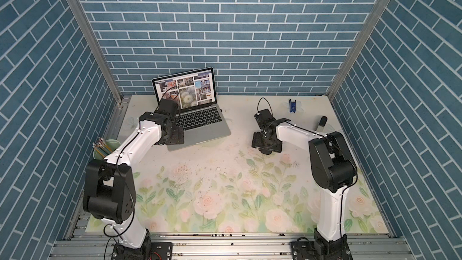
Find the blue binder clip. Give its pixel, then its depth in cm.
(292, 104), 117.4 cm
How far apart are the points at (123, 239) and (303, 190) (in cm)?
68.0
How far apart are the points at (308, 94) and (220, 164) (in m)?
0.671
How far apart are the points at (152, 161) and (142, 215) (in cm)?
22.7
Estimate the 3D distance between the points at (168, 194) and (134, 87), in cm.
63.3
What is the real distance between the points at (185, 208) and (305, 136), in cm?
52.7
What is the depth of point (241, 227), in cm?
81.0
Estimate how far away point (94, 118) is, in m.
1.027
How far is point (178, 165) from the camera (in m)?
0.967
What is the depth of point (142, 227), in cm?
64.4
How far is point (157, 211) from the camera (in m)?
0.845
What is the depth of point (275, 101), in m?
1.230
